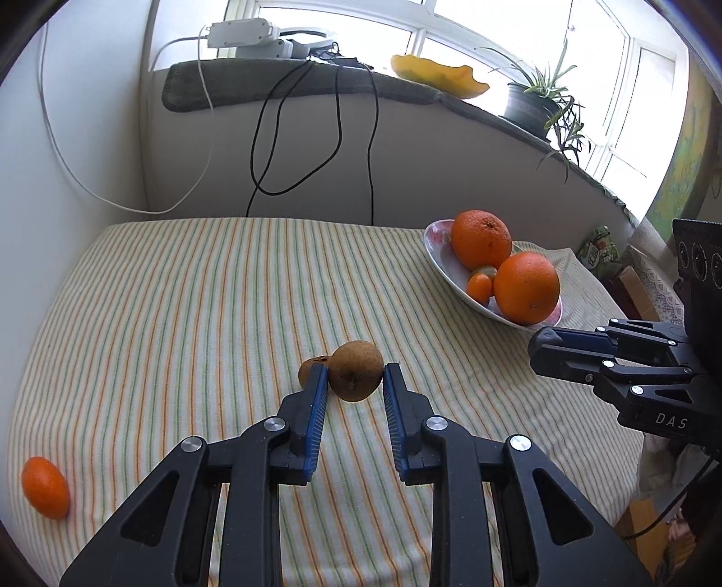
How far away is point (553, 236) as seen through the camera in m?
0.639

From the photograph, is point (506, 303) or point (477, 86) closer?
point (506, 303)

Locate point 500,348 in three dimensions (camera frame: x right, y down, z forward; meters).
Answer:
(0.132, 0.044, 0.226)

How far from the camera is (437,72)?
0.326 metres

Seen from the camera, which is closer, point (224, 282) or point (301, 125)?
point (224, 282)

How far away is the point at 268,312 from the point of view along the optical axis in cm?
20.4

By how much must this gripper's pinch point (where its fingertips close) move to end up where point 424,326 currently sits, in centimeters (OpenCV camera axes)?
(5.8, -1.3, 9.8)

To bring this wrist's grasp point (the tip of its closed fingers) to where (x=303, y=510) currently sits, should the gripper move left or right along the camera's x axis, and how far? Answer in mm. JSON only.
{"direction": "left", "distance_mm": 26}

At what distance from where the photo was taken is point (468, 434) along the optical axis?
0.071 metres

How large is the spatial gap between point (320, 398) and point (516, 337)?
22.7cm

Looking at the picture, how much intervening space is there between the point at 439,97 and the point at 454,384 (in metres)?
0.415

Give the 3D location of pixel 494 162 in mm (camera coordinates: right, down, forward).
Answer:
(273, -273, 449)

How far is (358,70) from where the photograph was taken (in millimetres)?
302

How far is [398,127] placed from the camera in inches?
14.78

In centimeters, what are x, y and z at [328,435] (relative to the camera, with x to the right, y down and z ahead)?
(-1.6, 7.8, 14.7)

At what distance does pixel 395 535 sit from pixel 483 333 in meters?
0.188

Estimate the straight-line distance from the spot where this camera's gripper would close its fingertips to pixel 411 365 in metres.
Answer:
0.079

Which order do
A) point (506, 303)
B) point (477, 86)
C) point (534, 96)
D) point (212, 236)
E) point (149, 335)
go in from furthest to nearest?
point (534, 96), point (477, 86), point (212, 236), point (506, 303), point (149, 335)

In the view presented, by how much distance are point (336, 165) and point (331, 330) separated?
0.308 meters

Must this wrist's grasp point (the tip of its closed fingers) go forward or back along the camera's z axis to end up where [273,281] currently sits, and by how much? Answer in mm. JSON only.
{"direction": "forward", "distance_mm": 95}

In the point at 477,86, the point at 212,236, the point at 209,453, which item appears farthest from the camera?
the point at 477,86

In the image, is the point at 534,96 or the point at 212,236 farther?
the point at 534,96

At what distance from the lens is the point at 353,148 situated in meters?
0.388

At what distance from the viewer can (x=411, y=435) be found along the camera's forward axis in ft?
0.242

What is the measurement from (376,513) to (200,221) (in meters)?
0.313

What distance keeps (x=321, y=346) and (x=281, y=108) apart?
340 millimetres

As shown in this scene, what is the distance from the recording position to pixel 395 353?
7.92 inches
